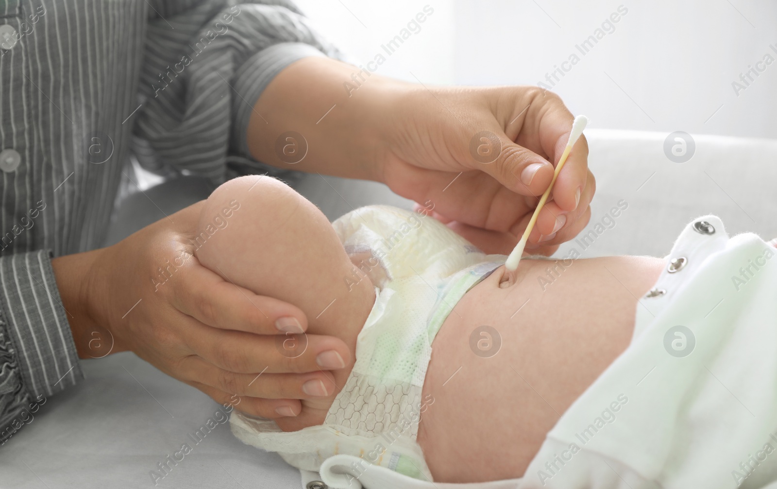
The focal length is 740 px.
Taking point (328, 263) as the reference, how far behind it is point (133, 408) in depth?

about 1.9 inches

How much is the distance from the cotton swab stick at (543, 199) to the disposable diaper at (384, 343)?

about 3.6 inches

Could you estimate how far the disposable diaper at (384, 343) is from the camera?

about 11.8 inches

what is distance of the cotton swab stick at (543, 199) to the camera

about 12.4 inches

